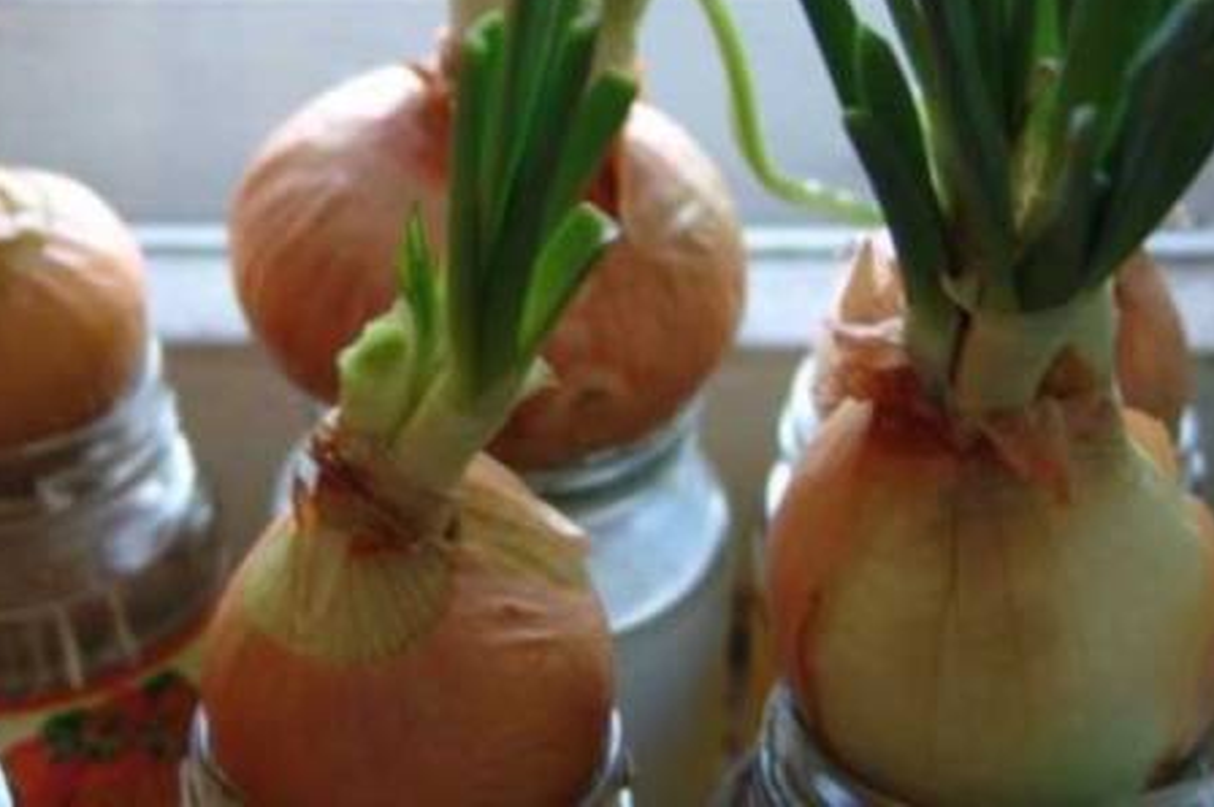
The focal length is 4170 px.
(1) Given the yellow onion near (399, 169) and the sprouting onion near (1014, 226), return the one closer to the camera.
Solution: The sprouting onion
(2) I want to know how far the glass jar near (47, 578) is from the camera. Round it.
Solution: 32 inches
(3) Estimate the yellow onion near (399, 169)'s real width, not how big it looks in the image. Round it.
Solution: 4 inches
